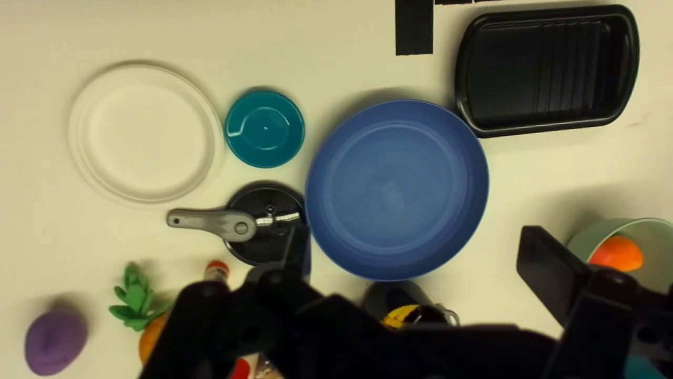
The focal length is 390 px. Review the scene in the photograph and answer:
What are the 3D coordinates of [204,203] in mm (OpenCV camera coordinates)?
(-178, 17, 513)

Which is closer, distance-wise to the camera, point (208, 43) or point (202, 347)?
point (202, 347)

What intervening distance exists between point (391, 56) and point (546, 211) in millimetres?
335

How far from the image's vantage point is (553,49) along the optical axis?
521 mm

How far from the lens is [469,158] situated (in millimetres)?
531

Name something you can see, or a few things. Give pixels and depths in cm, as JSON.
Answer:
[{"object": "bowl", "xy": [594, 238], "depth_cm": 54.3}]

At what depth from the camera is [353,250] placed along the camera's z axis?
0.549 meters

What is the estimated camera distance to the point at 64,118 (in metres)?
0.461

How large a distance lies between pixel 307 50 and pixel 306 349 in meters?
0.441

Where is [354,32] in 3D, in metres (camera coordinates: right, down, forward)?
(0.020, -0.198, 0.483)

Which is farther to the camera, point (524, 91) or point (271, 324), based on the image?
point (524, 91)

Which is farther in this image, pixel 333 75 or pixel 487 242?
pixel 487 242

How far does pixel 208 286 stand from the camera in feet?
0.355

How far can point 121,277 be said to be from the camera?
0.524 m

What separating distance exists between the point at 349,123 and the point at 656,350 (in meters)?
0.401

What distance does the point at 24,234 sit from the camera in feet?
1.608

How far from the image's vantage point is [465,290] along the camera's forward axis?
0.603 m

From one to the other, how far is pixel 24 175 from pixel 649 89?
850 millimetres
